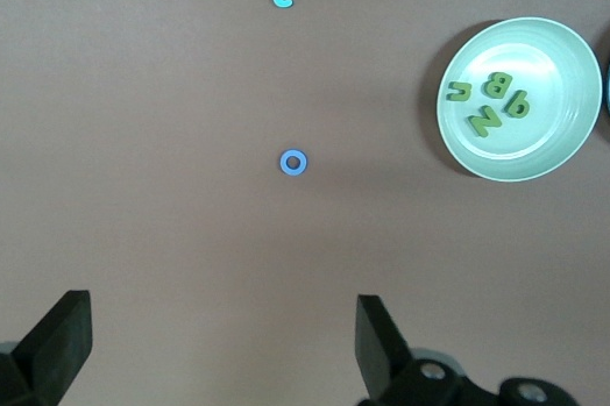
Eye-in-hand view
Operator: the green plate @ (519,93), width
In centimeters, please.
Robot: About 19.9 centimeters.
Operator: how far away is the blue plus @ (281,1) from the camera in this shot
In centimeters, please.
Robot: About 53.2 centimeters.
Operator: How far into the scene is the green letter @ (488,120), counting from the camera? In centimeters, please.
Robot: About 55.6 centimeters.
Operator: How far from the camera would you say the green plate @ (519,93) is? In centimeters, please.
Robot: About 55.0 centimeters.
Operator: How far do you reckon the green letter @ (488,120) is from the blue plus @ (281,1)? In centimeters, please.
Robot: About 29.4 centimeters.
